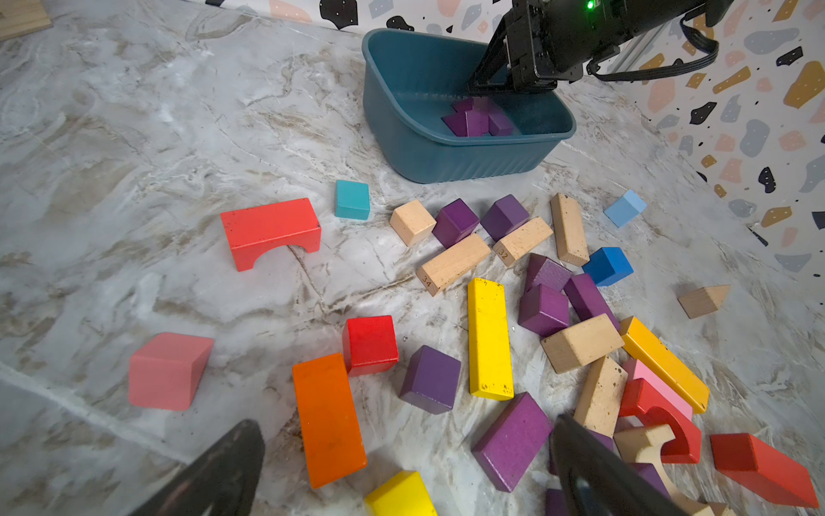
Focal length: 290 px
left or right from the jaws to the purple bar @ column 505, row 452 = right
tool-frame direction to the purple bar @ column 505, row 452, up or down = down
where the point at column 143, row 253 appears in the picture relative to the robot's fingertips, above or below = above
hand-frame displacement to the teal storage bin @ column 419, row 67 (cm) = right 1.3, then up 12.8, then forward 34.0
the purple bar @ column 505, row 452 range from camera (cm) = 19.0
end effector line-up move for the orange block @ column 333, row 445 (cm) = left 3.9, then down 5.8
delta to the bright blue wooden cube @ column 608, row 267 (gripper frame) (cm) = right 20.3, then down 4.8, then forward 19.8
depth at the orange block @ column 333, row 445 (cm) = 15.0
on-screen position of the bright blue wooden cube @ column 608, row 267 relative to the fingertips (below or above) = above
